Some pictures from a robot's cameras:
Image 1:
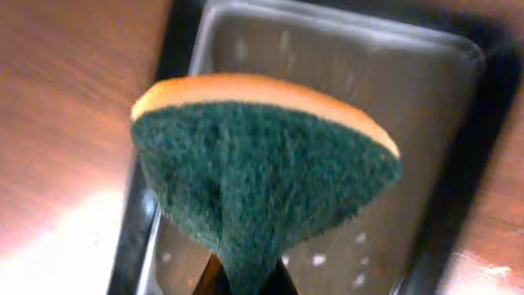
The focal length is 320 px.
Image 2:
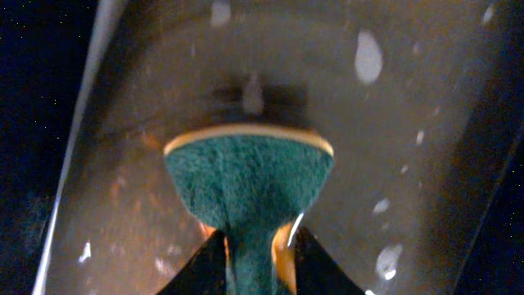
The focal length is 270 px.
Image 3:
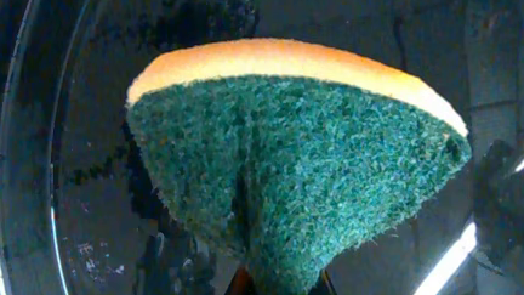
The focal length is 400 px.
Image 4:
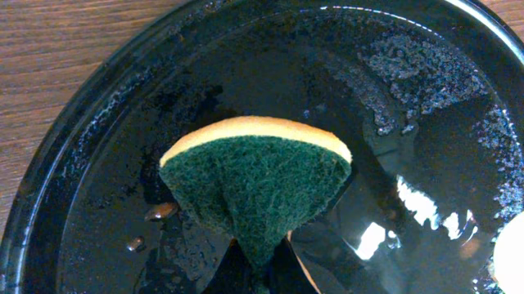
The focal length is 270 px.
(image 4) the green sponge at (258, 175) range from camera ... 3 inches.
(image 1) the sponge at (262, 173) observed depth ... 3 inches.
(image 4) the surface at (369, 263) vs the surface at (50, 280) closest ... The surface at (50, 280).
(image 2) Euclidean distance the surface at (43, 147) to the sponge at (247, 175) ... 3 inches.
